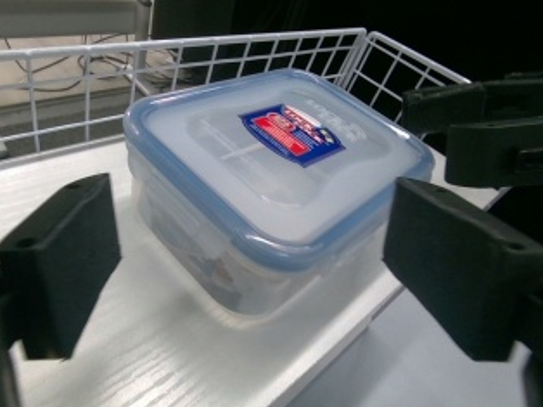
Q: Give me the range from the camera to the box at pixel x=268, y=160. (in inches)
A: I'd estimate 5.7 inches.
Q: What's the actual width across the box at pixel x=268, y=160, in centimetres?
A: roughly 9.9 centimetres
